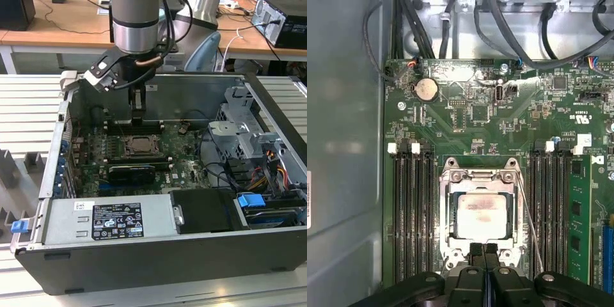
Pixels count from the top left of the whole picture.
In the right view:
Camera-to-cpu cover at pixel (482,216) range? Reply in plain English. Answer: The cpu cover at pixel (482,216) has a depth from the camera of 222 millimeters.
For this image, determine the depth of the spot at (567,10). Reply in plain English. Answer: Looking through the camera, the spot at (567,10) is about 246 millimeters away.
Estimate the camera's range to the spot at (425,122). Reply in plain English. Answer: The distance between the lens and the spot at (425,122) is 235 millimeters.
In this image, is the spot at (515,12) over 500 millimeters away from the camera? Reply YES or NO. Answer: NO
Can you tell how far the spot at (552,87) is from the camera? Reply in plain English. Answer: From the viewpoint of this photo, the spot at (552,87) is 231 millimeters away.
